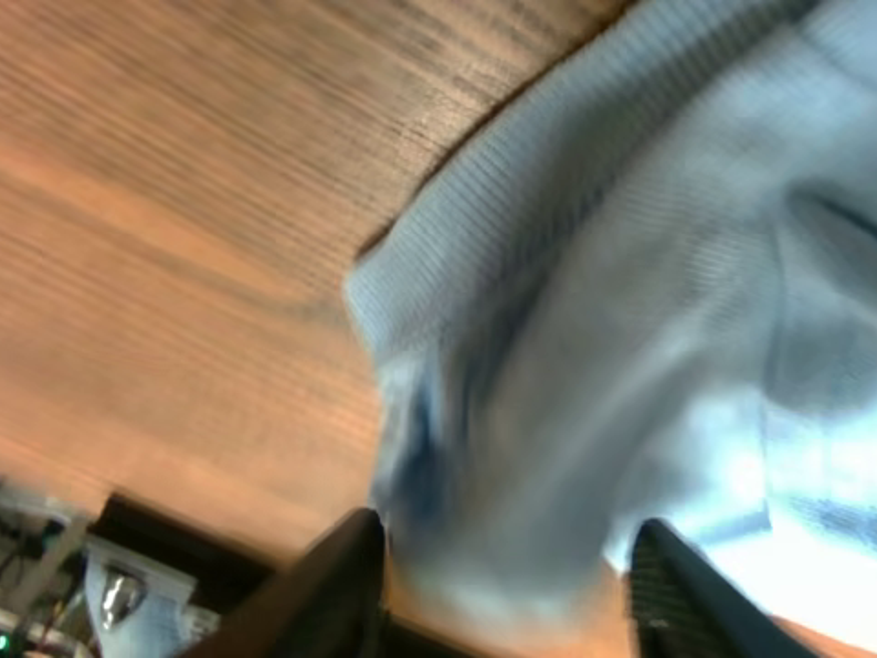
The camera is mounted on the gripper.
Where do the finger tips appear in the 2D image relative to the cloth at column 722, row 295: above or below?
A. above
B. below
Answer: B
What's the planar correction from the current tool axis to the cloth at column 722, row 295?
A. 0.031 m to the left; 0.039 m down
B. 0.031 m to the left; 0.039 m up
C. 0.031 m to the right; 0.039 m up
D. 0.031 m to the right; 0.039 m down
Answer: C
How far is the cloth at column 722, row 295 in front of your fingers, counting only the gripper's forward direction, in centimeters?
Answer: 0.8 cm.
